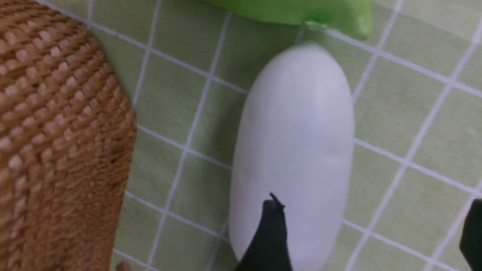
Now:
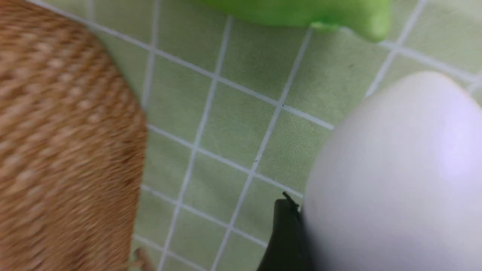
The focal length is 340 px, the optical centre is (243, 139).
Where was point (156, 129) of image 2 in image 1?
[145, 129]
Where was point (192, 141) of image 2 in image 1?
[183, 142]
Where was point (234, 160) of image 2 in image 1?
[225, 161]
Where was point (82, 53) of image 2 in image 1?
[79, 47]
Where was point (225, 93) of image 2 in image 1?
[219, 93]
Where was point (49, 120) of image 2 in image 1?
[44, 105]
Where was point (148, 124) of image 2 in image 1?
[138, 124]
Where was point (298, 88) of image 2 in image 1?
hidden
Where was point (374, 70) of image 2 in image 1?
[362, 69]
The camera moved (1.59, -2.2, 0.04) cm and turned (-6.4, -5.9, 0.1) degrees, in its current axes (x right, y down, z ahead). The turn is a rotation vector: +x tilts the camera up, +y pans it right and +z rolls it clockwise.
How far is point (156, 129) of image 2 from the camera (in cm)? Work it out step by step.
Match in image 1: (145, 129)
Lens distortion: small
Without the rotation = (145, 129) rotated by (6.4, 5.9, -0.1) degrees = (181, 92)
Parallax in y = 92 − 129 = -37 px
Pixels from centre = 92 − 139 = -47 px
Depth = (focal length × move down − pixels from centre × move ahead) / parallax = (340 × (-2.2) − (-47) × 0.04) / (-37) = (-748 − (-1.88)) / (-37) = -746.12 / (-37) = 20.2 cm
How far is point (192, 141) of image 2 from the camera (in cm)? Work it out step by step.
Match in image 1: (183, 142)
Lens distortion: small
Without the rotation = (183, 142) rotated by (6.4, 5.9, -0.1) degrees = (218, 104)
Parallax in y = 104 − 141 = -37 px
Pixels from centre = 104 − 139 = -35 px
Depth = (focal length × move down − pixels from centre × move ahead) / parallax = (340 × (-2.2) − (-35) × 0.04) / (-37) = (-748 − (-1.4)) / (-37) = -746.6 / (-37) = 20.2 cm
